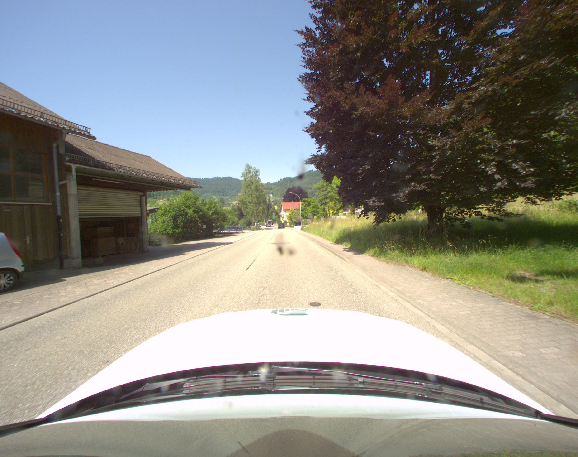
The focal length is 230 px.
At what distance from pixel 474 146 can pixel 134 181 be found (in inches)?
581

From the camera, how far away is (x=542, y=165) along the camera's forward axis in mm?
6147

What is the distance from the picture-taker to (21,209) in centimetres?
779

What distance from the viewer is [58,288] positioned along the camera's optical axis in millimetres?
6145

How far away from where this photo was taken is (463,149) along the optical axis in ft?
19.6

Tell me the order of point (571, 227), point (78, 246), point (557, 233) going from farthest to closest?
1. point (78, 246)
2. point (571, 227)
3. point (557, 233)

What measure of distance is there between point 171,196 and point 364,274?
92.4 feet

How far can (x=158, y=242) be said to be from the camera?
2355 cm

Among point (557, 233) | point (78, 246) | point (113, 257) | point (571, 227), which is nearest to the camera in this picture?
point (557, 233)

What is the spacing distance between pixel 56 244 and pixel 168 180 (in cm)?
682

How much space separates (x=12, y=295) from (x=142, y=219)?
13.7 m

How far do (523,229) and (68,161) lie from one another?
18.3 meters

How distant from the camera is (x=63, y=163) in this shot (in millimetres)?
8969

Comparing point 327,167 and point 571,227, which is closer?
point 571,227

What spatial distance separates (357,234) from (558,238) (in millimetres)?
7615

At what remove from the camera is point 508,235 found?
26.9ft

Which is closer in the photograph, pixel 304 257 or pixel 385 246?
pixel 385 246

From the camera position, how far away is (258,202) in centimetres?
6087

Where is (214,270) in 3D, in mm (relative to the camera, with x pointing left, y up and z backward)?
(2547, -1401, -7914)

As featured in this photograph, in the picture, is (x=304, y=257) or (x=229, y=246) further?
(x=229, y=246)

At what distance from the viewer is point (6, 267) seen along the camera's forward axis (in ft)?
19.0

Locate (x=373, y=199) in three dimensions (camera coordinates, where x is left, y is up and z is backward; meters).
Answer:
(-2.70, 0.92, -7.36)

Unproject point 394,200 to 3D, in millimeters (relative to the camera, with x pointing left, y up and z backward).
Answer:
(-3288, 878, -7219)
